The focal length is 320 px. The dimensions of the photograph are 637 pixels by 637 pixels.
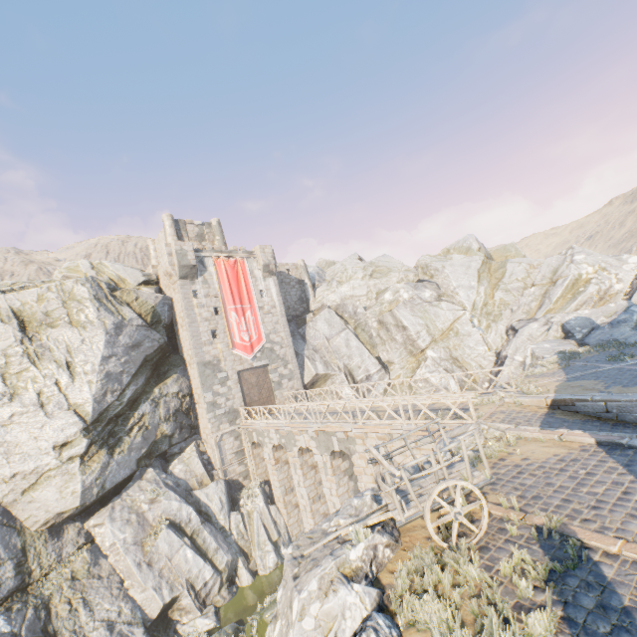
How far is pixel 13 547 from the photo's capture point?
1551 centimetres

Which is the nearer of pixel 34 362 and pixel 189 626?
pixel 189 626

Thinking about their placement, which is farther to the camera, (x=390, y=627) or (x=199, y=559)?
(x=199, y=559)

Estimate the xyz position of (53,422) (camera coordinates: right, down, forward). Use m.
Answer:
(-14.65, 5.75, 17.59)

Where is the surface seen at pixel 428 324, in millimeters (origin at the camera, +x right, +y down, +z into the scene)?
(10872, 640, 31484)

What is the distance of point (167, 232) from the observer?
29656 millimetres

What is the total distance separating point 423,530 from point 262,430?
17185mm

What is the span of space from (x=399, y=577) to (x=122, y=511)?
19.2m

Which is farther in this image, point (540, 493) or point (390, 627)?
point (540, 493)

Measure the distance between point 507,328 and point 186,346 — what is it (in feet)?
90.1

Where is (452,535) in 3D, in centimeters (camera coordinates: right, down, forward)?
(245, 398, 583)

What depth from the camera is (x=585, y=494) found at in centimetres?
643

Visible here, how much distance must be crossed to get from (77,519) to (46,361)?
9109mm

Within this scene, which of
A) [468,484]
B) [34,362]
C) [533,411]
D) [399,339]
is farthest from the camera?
[399,339]

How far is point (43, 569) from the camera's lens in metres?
15.6

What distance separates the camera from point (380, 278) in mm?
37031

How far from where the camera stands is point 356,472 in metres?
16.0

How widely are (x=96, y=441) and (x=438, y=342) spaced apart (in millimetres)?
27598

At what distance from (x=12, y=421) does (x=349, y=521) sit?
66.2 ft

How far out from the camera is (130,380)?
2106cm

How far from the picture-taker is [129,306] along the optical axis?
23.9 m

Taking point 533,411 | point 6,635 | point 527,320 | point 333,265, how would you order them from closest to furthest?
1. point 533,411
2. point 6,635
3. point 527,320
4. point 333,265

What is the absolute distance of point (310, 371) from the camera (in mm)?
30312
